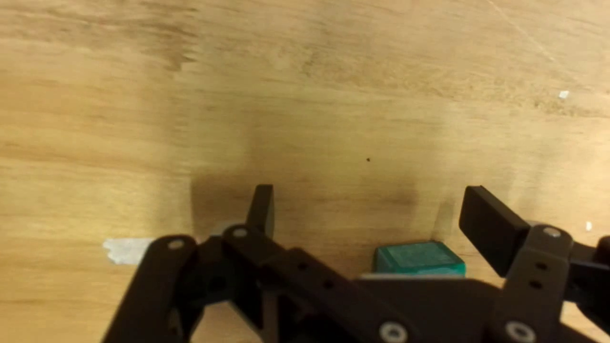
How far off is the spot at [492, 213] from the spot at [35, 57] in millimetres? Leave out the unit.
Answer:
186
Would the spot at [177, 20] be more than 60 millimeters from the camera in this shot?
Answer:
Yes
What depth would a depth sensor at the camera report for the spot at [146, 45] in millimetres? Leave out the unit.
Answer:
139
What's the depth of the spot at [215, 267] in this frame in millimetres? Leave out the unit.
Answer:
111
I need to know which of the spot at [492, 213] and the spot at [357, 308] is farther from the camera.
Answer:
spot at [492, 213]
